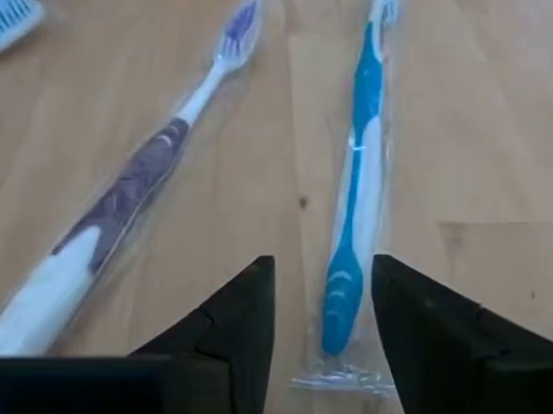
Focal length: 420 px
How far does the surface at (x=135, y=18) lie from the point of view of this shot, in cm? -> That's 18.4 centimetres.
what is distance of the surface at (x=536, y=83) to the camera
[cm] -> It's roughly 18.5 centimetres from the lens.
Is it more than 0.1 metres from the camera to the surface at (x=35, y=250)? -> yes
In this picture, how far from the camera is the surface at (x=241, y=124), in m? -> Roughly 0.154 metres.
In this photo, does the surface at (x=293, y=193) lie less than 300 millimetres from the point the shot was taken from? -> yes
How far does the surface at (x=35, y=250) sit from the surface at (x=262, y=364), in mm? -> 77 millimetres
